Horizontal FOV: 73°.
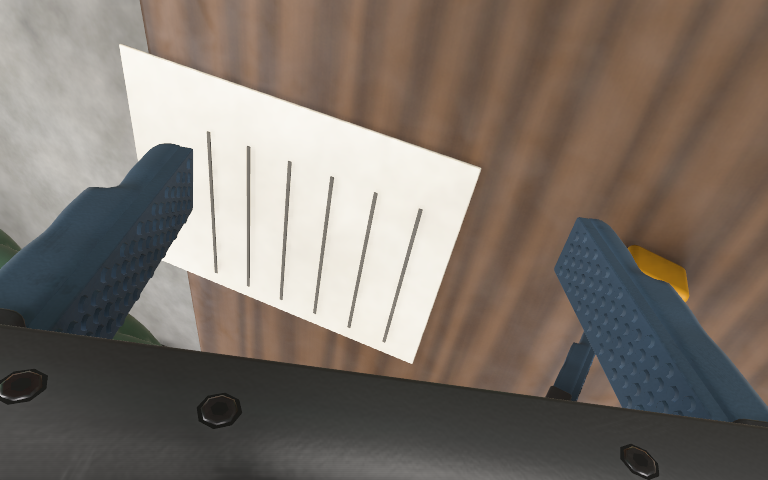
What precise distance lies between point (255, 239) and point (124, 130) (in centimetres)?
146.3

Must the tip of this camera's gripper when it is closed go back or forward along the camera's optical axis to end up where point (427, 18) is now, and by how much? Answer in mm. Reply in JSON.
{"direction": "forward", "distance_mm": 229}

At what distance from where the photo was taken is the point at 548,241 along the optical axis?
45.6cm

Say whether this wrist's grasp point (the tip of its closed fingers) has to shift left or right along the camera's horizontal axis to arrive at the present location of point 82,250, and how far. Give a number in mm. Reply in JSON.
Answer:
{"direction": "left", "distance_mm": 56}

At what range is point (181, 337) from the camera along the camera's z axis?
245.9 cm

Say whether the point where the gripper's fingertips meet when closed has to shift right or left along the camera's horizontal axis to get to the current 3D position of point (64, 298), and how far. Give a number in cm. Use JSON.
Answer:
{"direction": "left", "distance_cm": 5.3}

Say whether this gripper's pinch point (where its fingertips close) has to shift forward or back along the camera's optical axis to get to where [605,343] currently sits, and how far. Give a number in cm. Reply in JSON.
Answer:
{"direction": "back", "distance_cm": 2.4}

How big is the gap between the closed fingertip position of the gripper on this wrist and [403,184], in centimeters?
32.1

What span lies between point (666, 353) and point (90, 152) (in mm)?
2163

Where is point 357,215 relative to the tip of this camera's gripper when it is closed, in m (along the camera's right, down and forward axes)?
(-0.027, -0.016, 0.358)

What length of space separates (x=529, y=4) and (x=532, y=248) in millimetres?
205

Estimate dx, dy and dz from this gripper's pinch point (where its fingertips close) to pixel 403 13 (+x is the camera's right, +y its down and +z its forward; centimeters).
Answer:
(1.4, -16.0, 23.2)

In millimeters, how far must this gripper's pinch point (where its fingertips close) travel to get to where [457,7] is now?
273

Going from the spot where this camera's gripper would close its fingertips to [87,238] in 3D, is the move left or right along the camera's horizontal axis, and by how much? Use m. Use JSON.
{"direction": "left", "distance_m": 0.057}

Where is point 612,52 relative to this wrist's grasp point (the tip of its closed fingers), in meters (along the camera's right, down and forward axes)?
(0.154, -0.119, 0.199)

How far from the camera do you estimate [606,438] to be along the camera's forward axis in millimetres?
65

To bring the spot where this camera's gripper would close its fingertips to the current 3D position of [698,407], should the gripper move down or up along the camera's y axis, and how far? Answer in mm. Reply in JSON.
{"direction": "down", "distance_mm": 39}

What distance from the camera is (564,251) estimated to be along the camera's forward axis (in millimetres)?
158

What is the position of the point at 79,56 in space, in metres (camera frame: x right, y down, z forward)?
(-0.974, -0.587, 1.658)

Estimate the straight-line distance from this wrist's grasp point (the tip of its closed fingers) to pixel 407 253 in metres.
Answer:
0.363
